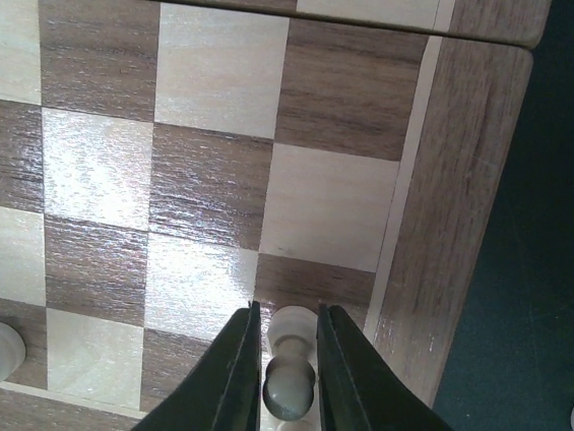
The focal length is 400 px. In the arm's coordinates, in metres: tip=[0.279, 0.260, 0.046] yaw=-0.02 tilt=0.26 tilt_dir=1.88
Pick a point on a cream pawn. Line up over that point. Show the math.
Cream pawn: at (291, 375)
Spot straight below the gripper: (288, 326)
Offset right in the image ≈ 0.001 m
Offset up in the image ≈ -0.004 m
Image right, in the arm's axes = (cos(yaw), sin(yaw)) = (cos(-0.02), sin(-0.02)) = (1.000, -0.020)
Image up, in the arm's axes = (-sin(yaw), cos(yaw)) = (0.020, 1.000)
Move = offset right · image right + offset up · image up = 0.001 · (1.000, -0.020) + (-0.004) · (0.020, 1.000) = (0.001, -0.004) m
New position = tip + move = (0.279, 0.260) + (0.001, -0.004) = (0.280, 0.256) m
Distance to move = √(0.001² + (-0.004)²) = 0.004 m
Lined up already (within 0.02 m)? 0.004 < 0.02, so yes
